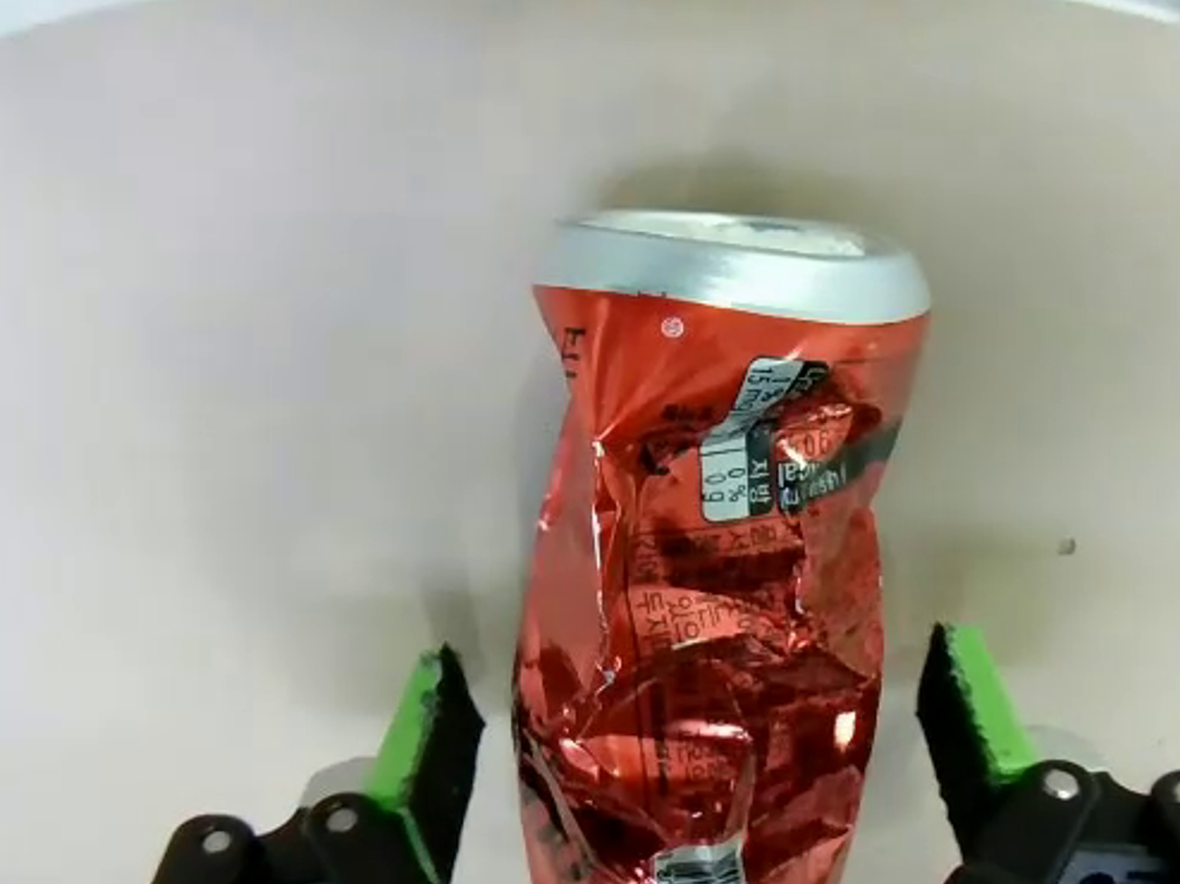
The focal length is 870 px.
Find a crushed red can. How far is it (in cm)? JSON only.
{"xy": [708, 631], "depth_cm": 10.2}
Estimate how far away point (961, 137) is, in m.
0.12
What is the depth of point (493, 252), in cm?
12.6
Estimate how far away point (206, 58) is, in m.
0.11
